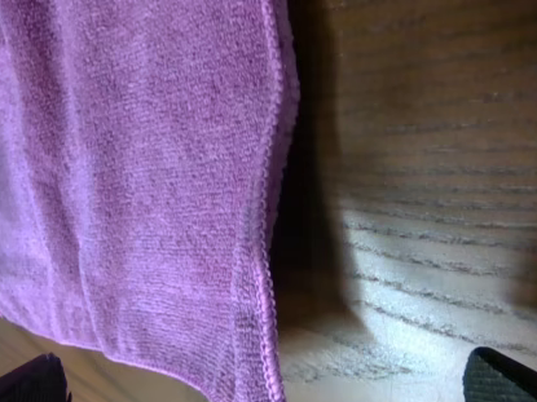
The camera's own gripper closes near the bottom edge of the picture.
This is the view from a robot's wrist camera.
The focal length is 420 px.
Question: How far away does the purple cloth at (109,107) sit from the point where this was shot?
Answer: The purple cloth at (109,107) lies at roughly 0.165 m from the camera.

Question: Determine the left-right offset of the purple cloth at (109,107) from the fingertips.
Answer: The lateral move that lines the hand up with the purple cloth at (109,107) is 0.059 m to the left.

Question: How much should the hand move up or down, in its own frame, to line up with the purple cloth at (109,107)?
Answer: To line the gripper up with the purple cloth at (109,107) in its own frame, it must move 0.047 m up.

